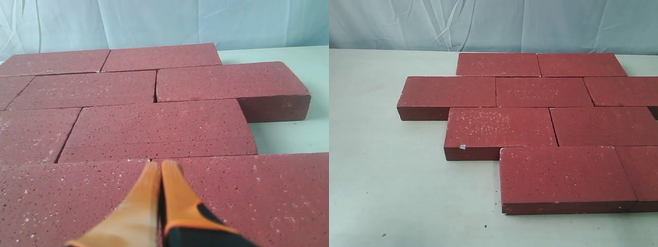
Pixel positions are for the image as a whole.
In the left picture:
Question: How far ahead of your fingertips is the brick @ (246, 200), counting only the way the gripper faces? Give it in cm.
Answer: Approx. 9.6 cm.

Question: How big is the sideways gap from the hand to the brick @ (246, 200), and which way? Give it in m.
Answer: Right: 0.081 m.

